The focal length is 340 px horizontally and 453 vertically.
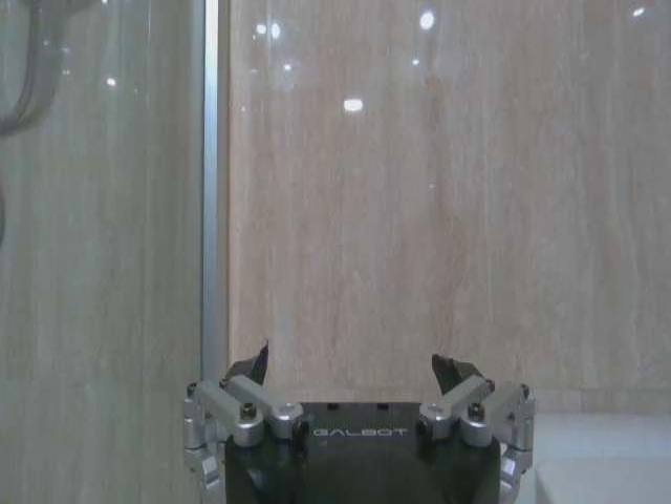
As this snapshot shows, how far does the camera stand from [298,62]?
0.490m

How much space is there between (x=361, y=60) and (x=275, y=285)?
0.856 feet

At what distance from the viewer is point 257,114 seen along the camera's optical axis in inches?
19.22

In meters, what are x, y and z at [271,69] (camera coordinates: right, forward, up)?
(-0.098, 0.494, 0.209)

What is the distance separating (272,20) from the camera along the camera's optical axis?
1.656ft

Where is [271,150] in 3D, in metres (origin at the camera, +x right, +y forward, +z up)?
(-0.095, 0.480, 0.116)

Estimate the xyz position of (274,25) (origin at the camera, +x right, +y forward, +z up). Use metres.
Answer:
(-0.095, 0.504, 0.262)

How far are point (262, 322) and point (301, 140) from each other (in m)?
0.195

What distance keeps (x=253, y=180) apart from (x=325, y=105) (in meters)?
0.128

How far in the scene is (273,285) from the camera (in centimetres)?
45.8

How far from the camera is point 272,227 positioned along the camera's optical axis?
467mm

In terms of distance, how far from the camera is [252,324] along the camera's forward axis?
0.455 m

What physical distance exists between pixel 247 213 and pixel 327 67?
19.2 centimetres

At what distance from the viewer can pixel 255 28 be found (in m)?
0.504

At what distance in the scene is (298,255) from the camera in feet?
1.478

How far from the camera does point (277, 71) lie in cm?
49.3

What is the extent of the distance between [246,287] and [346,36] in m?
0.304

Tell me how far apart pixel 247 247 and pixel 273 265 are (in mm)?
41
